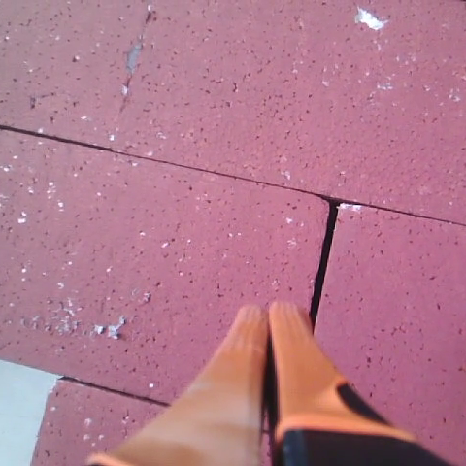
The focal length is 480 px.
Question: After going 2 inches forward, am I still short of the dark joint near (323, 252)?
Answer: Yes.

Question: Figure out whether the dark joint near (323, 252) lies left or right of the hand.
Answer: Right.

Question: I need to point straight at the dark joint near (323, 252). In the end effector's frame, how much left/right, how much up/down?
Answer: Right 1.1 inches / down 1.3 inches.

